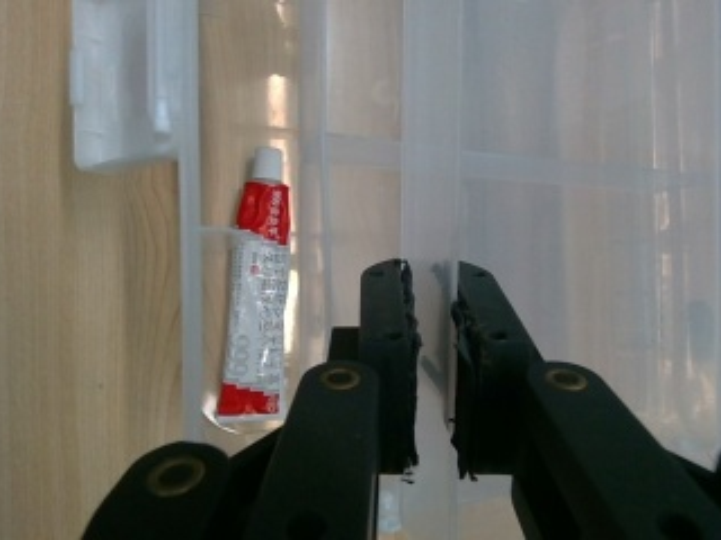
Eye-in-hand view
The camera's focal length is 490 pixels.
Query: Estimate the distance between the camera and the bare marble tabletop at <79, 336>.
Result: not in this picture
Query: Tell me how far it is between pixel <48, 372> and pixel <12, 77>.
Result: 12.8 cm
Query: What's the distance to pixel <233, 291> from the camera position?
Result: 23.4 cm
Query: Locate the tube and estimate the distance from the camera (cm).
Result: <253, 304>, 23.3 cm
